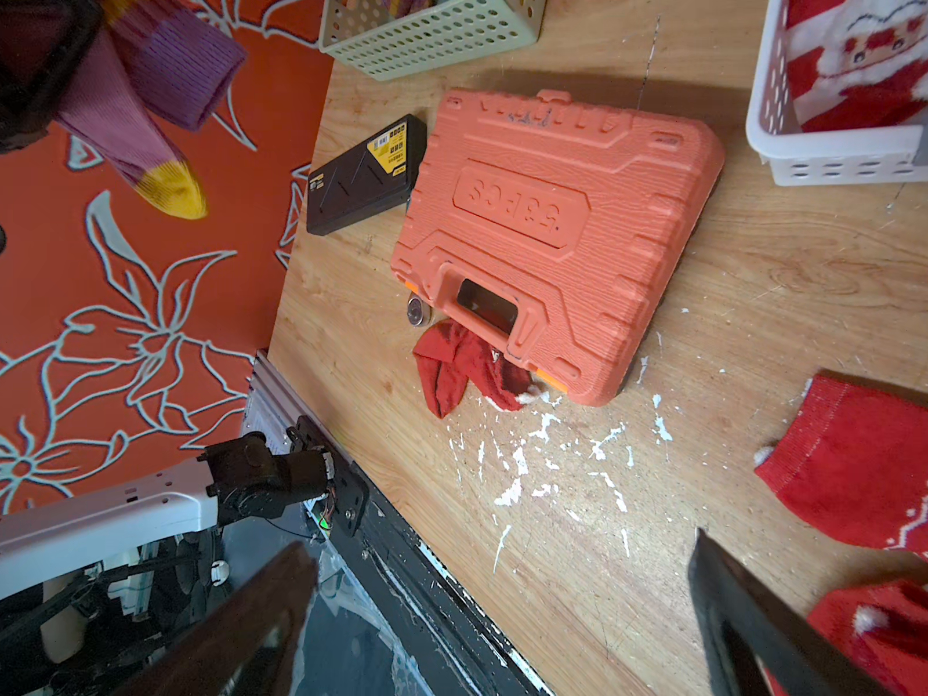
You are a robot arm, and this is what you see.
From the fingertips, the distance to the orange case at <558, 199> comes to 0.254 meters.
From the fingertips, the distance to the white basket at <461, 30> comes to 0.446 meters.
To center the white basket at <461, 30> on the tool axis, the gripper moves 0.043 meters to the left and 0.171 meters up.
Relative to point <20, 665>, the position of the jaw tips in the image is higher.
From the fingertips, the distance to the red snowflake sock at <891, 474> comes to 0.233 meters.
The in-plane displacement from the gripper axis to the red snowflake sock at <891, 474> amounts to 0.204 meters to the right and 0.063 meters down.
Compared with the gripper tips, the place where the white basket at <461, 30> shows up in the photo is higher.
